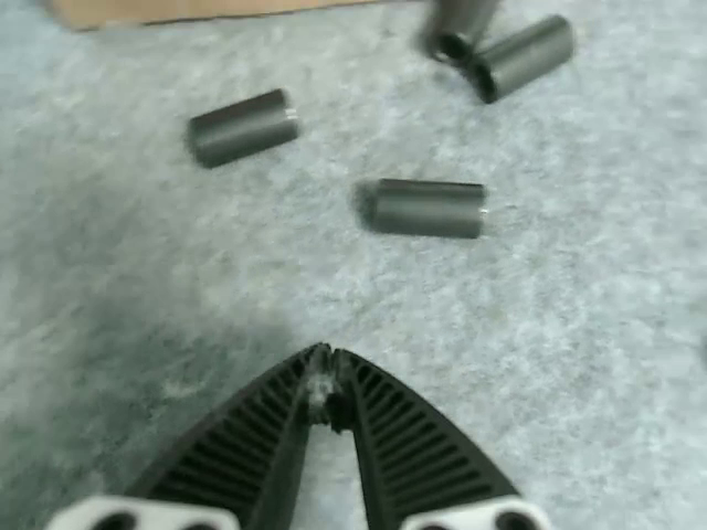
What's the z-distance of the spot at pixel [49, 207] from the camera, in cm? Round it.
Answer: About 17 centimetres.
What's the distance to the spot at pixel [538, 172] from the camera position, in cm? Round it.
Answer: Roughly 17 centimetres.
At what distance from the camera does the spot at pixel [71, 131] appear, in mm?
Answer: Close to 185 millimetres.
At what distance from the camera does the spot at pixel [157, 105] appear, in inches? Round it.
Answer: The depth is 7 inches.
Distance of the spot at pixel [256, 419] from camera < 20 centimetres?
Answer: Yes
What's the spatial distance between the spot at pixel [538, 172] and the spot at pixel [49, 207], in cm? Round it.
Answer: It comes to 17 centimetres.
